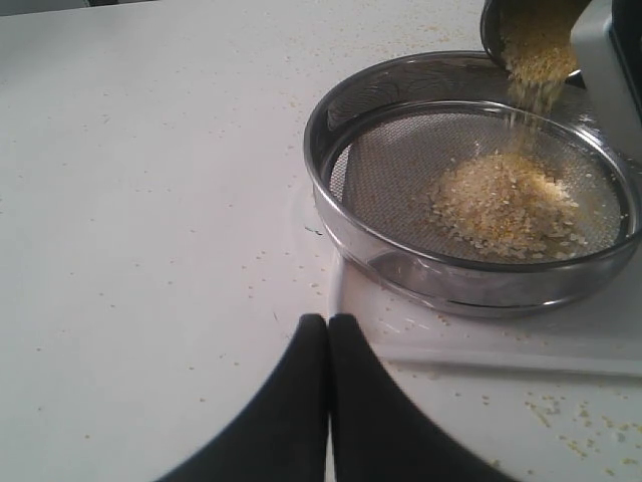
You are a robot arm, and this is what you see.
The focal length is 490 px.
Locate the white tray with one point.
<470, 341>
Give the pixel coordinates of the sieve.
<451, 286>
